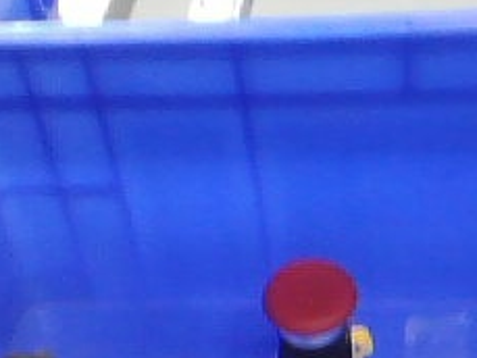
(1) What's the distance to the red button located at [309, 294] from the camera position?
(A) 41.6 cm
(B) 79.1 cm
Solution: A
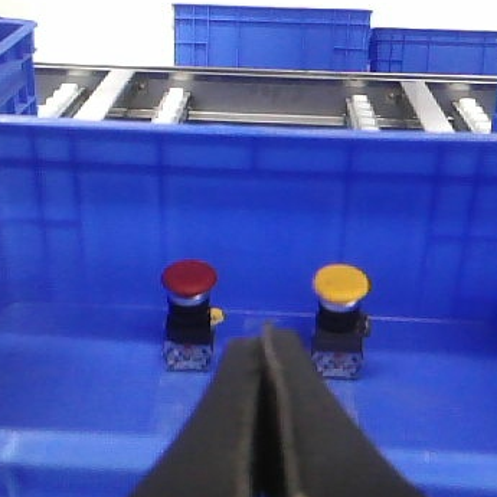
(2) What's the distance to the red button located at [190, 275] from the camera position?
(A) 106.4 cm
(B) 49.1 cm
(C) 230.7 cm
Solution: B
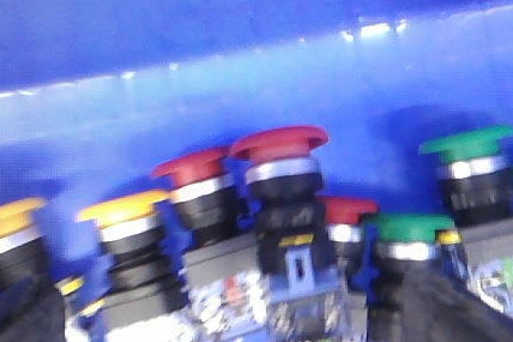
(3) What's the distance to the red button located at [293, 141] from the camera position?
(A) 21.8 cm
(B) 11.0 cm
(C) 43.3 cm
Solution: A
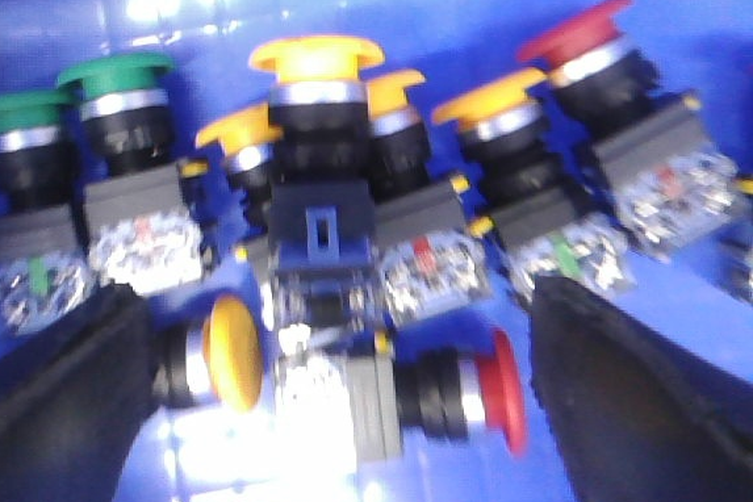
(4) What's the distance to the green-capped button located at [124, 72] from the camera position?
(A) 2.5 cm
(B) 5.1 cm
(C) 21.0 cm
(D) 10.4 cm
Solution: C
